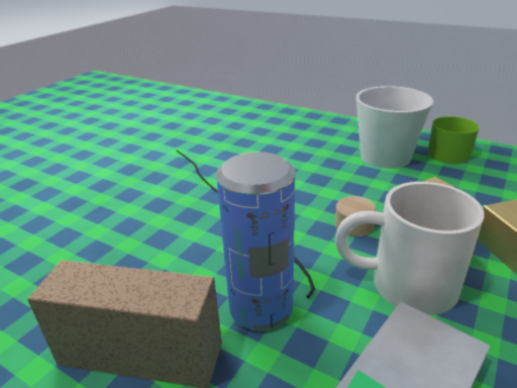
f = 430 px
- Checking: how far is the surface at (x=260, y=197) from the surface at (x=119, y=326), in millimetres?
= 124
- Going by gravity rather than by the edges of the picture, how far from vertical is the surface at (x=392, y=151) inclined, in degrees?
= 10
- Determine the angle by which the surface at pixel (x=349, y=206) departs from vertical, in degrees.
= 90
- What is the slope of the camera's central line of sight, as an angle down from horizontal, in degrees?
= 32
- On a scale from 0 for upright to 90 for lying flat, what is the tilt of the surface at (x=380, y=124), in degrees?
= 10
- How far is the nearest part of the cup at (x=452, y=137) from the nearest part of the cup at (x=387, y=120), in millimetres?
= 18
